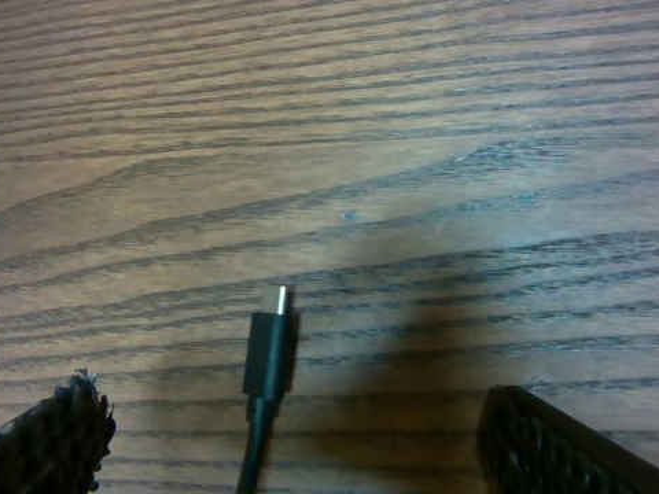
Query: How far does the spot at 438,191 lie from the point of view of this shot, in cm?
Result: 11.0
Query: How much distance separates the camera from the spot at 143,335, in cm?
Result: 12.4
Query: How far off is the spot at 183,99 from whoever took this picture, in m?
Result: 0.131
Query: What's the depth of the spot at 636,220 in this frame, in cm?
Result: 10.0
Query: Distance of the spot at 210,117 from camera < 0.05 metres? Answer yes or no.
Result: No
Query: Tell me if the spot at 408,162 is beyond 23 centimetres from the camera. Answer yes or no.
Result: No
